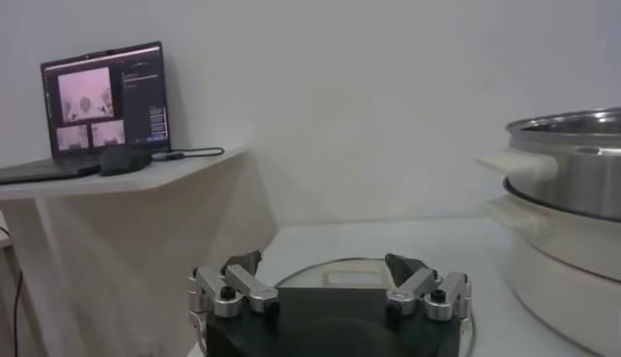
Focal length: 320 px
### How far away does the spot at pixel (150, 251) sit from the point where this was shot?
89.0 centimeters.

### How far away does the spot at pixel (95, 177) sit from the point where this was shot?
49.6 centimeters.

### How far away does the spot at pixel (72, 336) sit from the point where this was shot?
83.7 centimeters.

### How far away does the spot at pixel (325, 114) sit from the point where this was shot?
71.4 centimeters.

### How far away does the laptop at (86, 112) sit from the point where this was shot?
78.1 centimeters.

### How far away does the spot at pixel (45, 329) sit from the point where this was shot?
81.1 centimeters.

